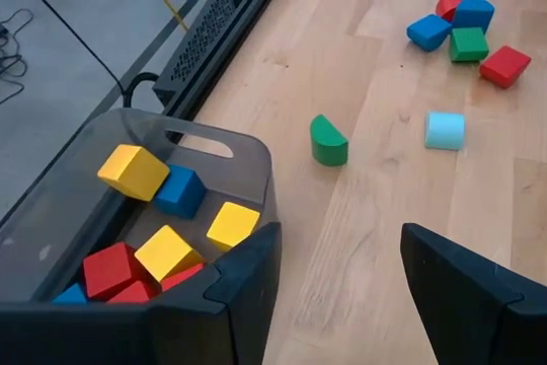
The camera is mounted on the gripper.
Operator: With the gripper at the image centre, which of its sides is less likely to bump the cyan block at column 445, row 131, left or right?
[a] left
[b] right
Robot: a
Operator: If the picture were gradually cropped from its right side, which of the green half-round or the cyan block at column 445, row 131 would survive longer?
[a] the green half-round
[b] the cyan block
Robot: a
